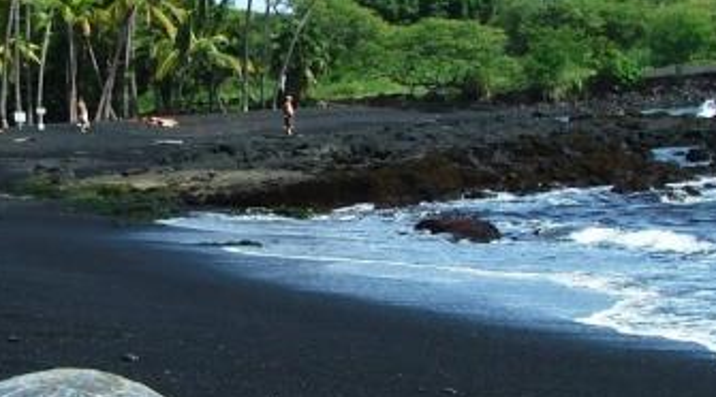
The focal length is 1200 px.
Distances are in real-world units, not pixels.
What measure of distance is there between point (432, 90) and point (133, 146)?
4363cm

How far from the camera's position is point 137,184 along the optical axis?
2359cm

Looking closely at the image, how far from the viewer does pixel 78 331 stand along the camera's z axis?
24.7 feet

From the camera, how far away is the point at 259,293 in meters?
10.3

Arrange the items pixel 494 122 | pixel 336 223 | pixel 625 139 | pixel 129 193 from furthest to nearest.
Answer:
1. pixel 494 122
2. pixel 625 139
3. pixel 129 193
4. pixel 336 223

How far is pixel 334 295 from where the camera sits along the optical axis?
34.1 feet

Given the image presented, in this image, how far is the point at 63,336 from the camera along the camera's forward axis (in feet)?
24.1

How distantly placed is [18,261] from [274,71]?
58841mm

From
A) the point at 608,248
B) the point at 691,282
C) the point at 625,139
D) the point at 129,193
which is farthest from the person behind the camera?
the point at 625,139

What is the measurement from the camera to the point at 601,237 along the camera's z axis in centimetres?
1541

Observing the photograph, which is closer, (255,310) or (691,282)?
(255,310)

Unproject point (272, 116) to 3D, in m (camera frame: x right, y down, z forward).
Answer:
(-3.76, -3.61, 52.74)

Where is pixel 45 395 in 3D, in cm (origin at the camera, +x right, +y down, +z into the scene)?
(-93, 59, 351)

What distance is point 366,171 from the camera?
22.9 metres

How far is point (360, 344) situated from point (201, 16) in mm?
51826

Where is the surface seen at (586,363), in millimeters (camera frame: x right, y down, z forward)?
(1368, 996, 7280)

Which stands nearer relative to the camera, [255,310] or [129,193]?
[255,310]

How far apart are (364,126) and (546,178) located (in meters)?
22.2

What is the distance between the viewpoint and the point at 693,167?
2591 cm

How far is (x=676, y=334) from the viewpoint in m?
8.51

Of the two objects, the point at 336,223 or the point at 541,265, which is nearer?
the point at 541,265

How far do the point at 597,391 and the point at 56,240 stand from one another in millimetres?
9687

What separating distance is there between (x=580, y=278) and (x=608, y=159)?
45.3 ft
